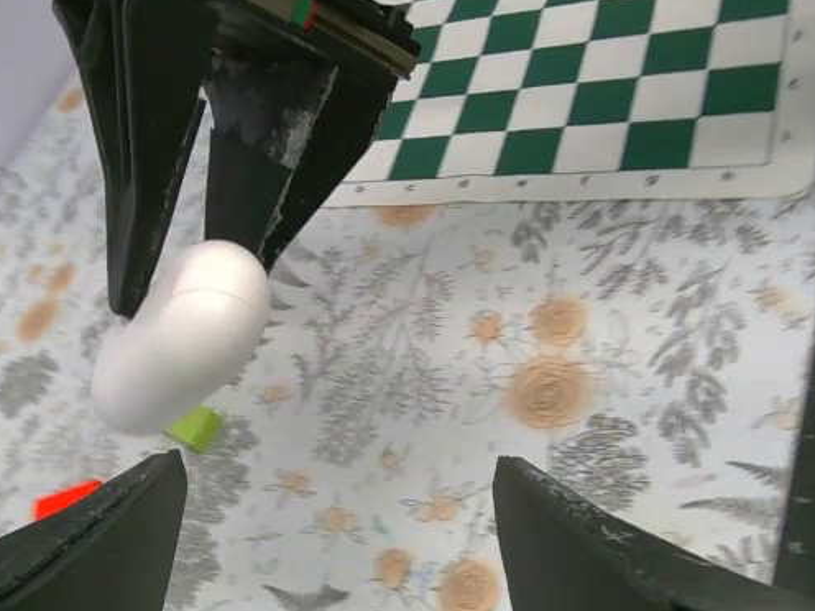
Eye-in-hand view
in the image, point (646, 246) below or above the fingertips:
above
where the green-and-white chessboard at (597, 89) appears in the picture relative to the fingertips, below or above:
above
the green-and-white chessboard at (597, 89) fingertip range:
0.383 m
